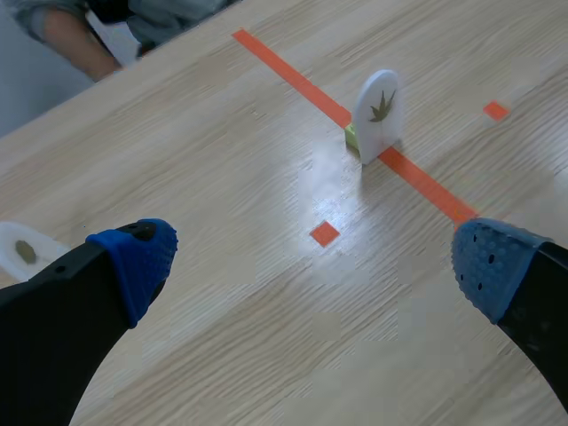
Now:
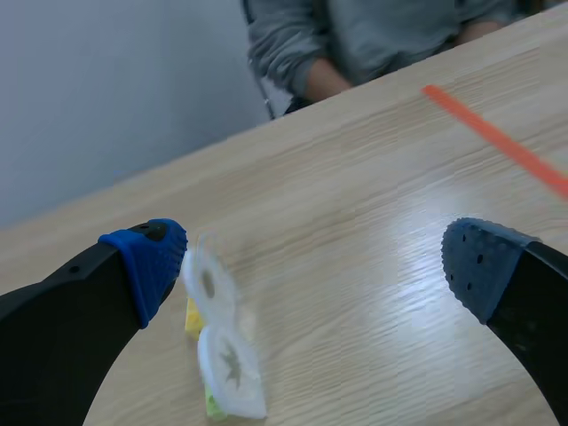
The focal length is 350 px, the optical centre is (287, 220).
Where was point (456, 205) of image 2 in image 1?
[256, 140]
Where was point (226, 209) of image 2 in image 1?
[57, 181]
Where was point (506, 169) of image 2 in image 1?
[295, 101]
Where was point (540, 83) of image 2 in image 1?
[326, 19]
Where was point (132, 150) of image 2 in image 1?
out of view
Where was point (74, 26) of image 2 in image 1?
out of view
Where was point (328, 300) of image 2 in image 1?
hidden
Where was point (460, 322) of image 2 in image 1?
[255, 236]
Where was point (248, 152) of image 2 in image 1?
[73, 120]
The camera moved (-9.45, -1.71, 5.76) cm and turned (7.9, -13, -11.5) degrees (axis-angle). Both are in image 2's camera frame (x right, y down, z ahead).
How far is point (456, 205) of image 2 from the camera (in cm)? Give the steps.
Match in image 1: (256, 140)
Lens distortion: small
With the camera's turn undone = (256, 140) rotated by (-7.9, 13, 11.5) degrees = (347, 192)
Shift in x = 347 - 456 = -109 px
Pixels from centre = 347 - 287 = 60 px
Depth = (focal length * move right - pixels from centre * move ahead) / shift = (350 * (-9.45) - 60 * 5.76) / (-109) = (-3307.5 - 345.6) / (-109) = -3653.1 / (-109) = 33.5 cm
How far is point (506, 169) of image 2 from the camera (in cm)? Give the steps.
Match in image 1: (295, 101)
Lens distortion: small
With the camera's turn undone = (295, 101) rotated by (-7.9, 13, 11.5) degrees = (393, 161)
Shift in x = 393 - 506 = -113 px
Pixels from centre = 393 - 287 = 106 px
Depth = (focal length * move right - pixels from centre * move ahead) / shift = (350 * (-9.45) - 106 * 5.76) / (-113) = (-3307.5 - 610.56) / (-113) = -3918.06 / (-113) = 34.7 cm
